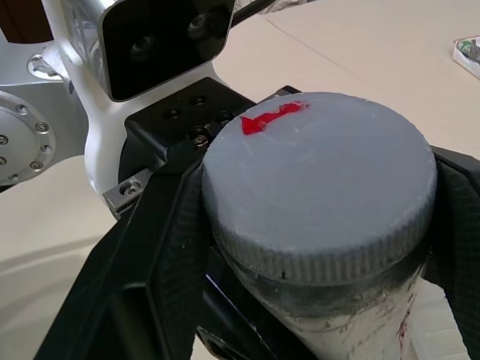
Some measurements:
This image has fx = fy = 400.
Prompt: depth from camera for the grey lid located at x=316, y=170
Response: 7.9 cm

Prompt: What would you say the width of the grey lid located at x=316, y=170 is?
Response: 4.6 cm

